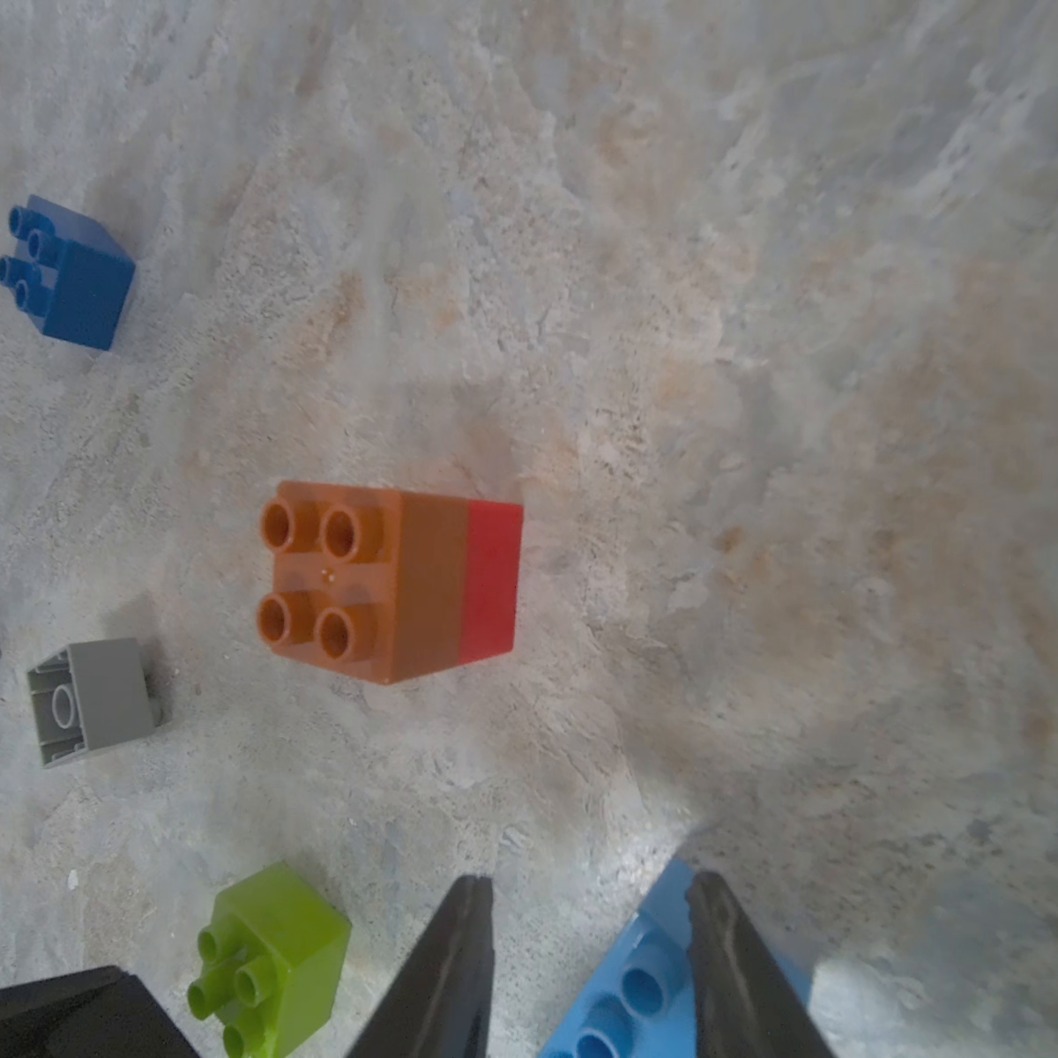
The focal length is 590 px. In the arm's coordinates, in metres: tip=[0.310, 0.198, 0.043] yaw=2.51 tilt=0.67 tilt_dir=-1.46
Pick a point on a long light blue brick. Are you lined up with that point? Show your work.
Long light blue brick: at (635, 990)
Spot straight below the gripper: (658, 823)
Gap right in the picture ~ 0.004 m
Gap up in the picture ~ -0.018 m
Picture right, in the arm's axes = (cos(yaw), sin(yaw)) = (cos(2.51), sin(2.51)) = (-0.807, 0.590)
Picture up, in the arm's axes = (-sin(yaw), cos(yaw)) = (-0.590, -0.807)
Move = gap right * picture right + gap up * picture up = 0.004 * (-0.807, 0.590) + (-0.018) * (-0.590, -0.807) = (0.007, 0.017) m
Target = tip + move = (0.310, 0.198) + (0.007, 0.017) = (0.317, 0.215) m
Distance to move = sqrt(0.007**2 + 0.017**2) = 0.018 m
Lined up (within 0.02 m)? 0.018 < 0.02, so yes
